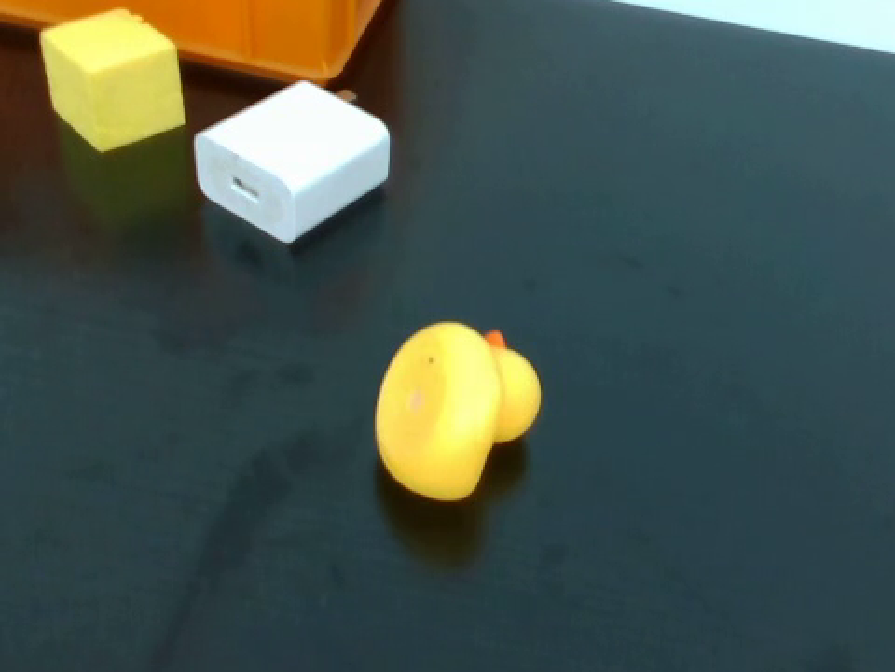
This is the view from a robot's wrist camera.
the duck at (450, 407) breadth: 5.4 cm
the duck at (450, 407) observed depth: 32.7 cm
